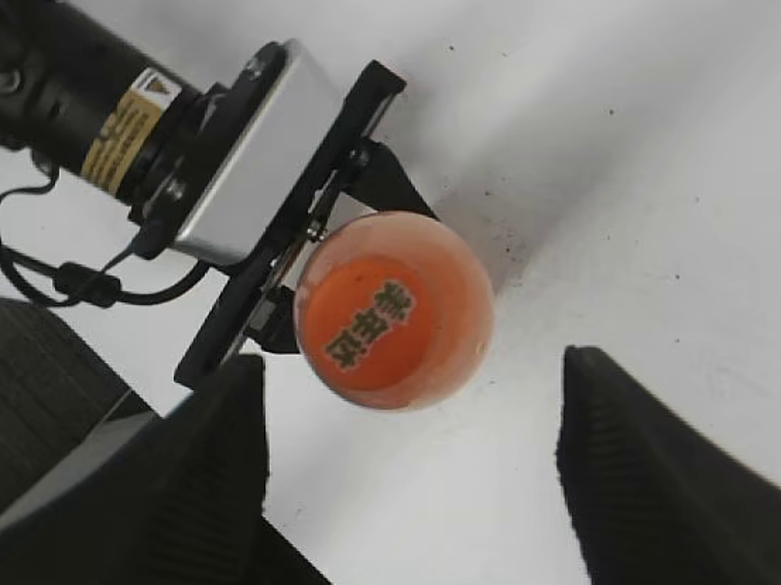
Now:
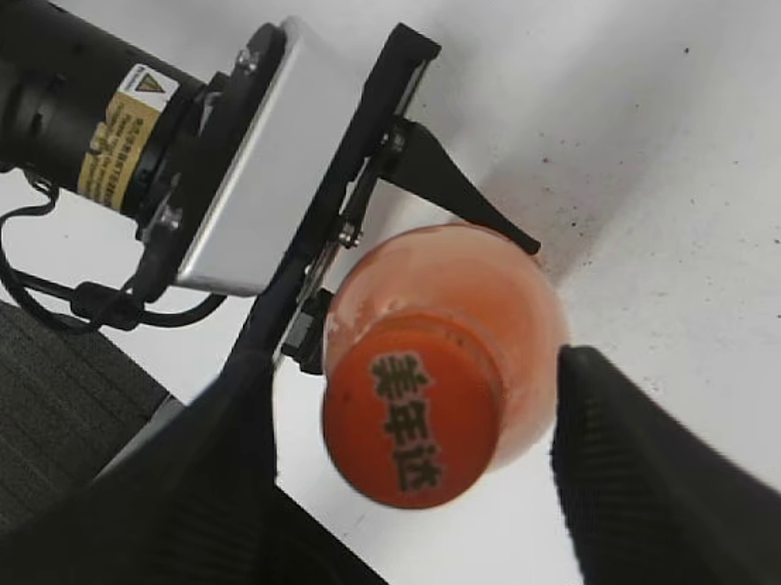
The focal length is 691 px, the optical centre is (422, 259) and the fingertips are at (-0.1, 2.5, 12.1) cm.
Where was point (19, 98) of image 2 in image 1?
[43, 85]
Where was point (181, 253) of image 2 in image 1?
[181, 219]
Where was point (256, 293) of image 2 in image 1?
[236, 264]
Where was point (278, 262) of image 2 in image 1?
[255, 243]
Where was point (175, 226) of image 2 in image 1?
[179, 196]
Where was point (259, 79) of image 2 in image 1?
[261, 85]
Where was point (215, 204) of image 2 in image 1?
[215, 180]
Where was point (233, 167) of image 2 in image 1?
[233, 152]
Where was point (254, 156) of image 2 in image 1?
[250, 146]
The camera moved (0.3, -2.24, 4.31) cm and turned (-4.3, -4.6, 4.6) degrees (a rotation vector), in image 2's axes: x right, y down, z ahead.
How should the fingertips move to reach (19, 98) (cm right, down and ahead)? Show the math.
Same point in image 1: (43, 85)
Lens distortion: small
Corrected for the turn = (43, 85) rotated by (4.3, 4.6, -4.6) degrees = (91, 65)
Disparity in x = 91 - 19 = 72 px
Pixels from centre = 91 - 422 = -331 px
Depth = (focal length · move right - pixels from centre · move ahead) / disparity = (691 · 0.3 - (-331) · 4.31) / 72 = (207.3 - (-1426.61)) / 72 = 1633.91 / 72 = 22.7 cm
Right of the camera = (x - centre x) · depth / focal length = (19 - 422) · 22.7 / 691 = -13.2 cm
Down from the camera = (y - centre y) · depth / focal length = (98 - 259) · 22.7 / 691 = -5.3 cm
From the fingertips = (right, down, depth) - fingertips = (-13.2, -5.3, 22.7) - (-0.1, 2.5, 12.1) = (-13.1, -7.8, 10.6) cm
If I closed now, would that point be between the fingertips? no
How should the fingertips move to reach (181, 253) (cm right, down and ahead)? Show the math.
Same point in image 1: (181, 219)
Lens distortion: small
Corrected for the turn = (181, 219) rotated by (4.3, 4.6, -4.6) degrees = (236, 185)
Disparity in y = 185 - 253 = -68 px
Pixels from centre = 185 - 259 = -74 px
Depth = (focal length · move down - pixels from centre · move ahead) / disparity = (691 · (-2.24) - (-74) · 4.31) / (-68) = (-1547.84 - (-318.94)) / (-68) = -1228.9 / (-68) = 18.1 cm
Right of the camera = (x - centre x) · depth / focal length = (181 - 422) · 18.1 / 691 = -6.3 cm
Down from the camera = (y - centre y) · depth / focal length = (253 - 259) · 18.1 / 691 = -0.2 cm
From the fingertips = (right, down, depth) - fingertips = (-6.3, -0.2, 18.1) - (-0.1, 2.5, 12.1) = (-6.2, -2.7, 6.0) cm
If I closed now, would that point be between the fingertips? no
